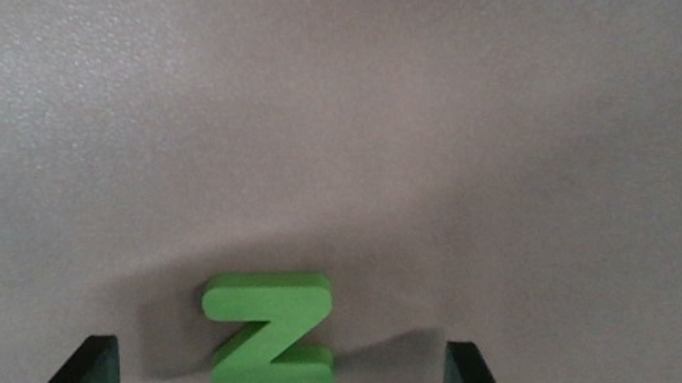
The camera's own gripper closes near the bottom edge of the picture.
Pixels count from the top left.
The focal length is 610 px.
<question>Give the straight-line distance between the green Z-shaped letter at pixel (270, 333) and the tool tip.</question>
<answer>About 0.9in from the green Z-shaped letter at pixel (270, 333).</answer>
